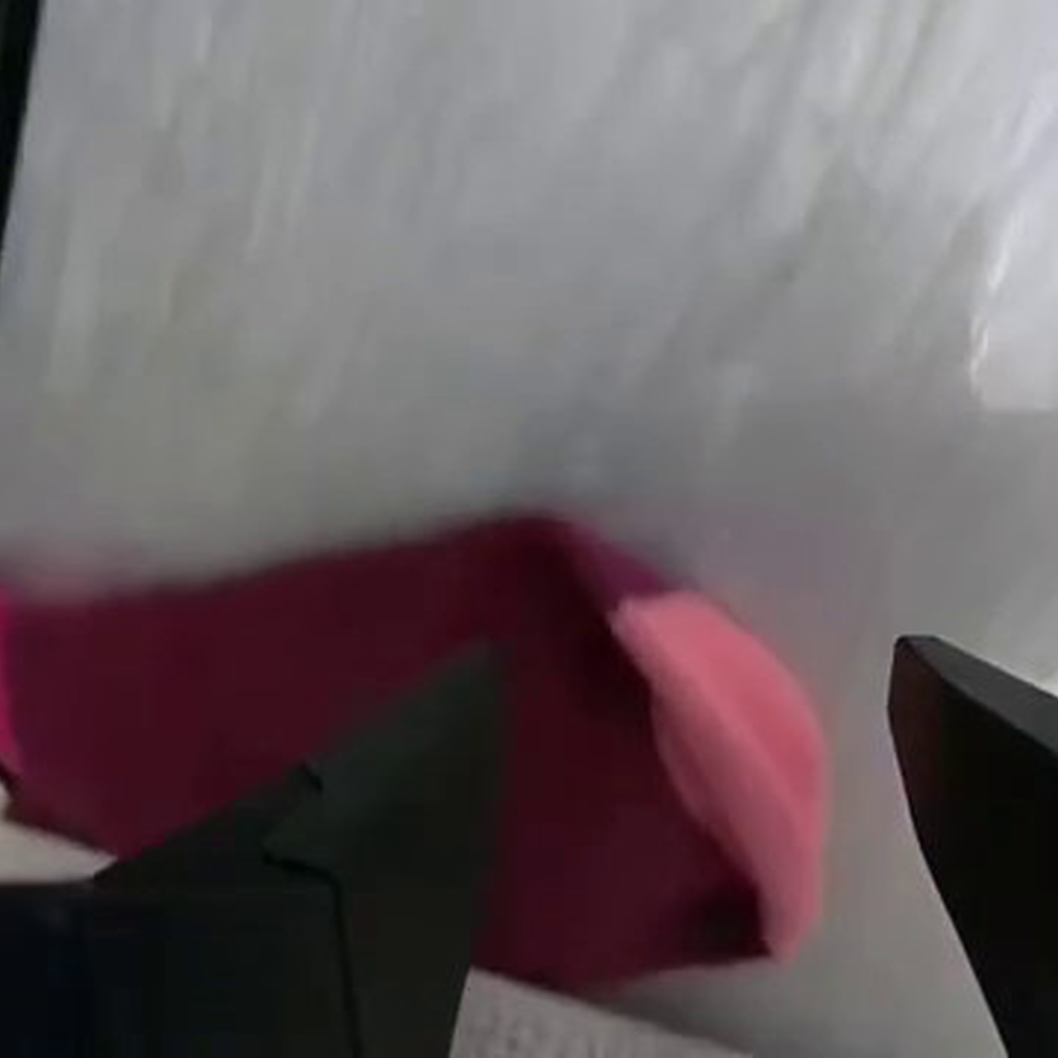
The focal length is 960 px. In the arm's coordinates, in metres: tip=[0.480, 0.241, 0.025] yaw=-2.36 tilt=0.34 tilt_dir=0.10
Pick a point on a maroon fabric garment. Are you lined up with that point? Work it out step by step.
Maroon fabric garment: pixel (145, 703)
Where the gripper would land: (731, 635)
Offset right in the image: about -0.094 m
Offset up in the image: about -0.017 m
Image right, in the arm's axes = (cos(yaw), sin(yaw)) = (cos(-2.36), sin(-2.36)) = (-0.710, -0.704)
Image up, in the arm's axes = (-sin(yaw), cos(yaw)) = (0.704, -0.710)
Move = offset right * image right + offset up * image up = -0.094 * (-0.710, -0.704) + (-0.017) * (0.704, -0.710) = (0.055, 0.078) m
Goal = tip + move = (0.480, 0.241) + (0.055, 0.078) = (0.535, 0.319) m
Distance to move = sqrt(0.055^2 + 0.078^2) = 0.095 m
Lined up (within 0.02 m)? 0.095 >= 0.02, so no
